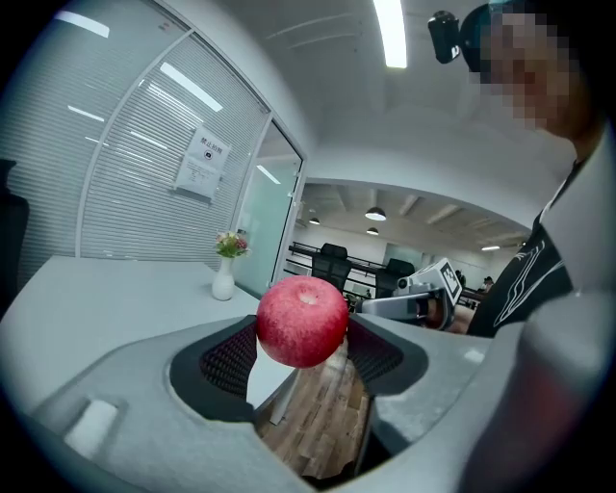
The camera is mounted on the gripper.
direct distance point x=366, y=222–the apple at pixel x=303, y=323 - 222.3 in
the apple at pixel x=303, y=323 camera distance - 3.1 in
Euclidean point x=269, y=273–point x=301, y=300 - 86.0 in
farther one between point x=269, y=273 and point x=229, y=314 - point x=269, y=273
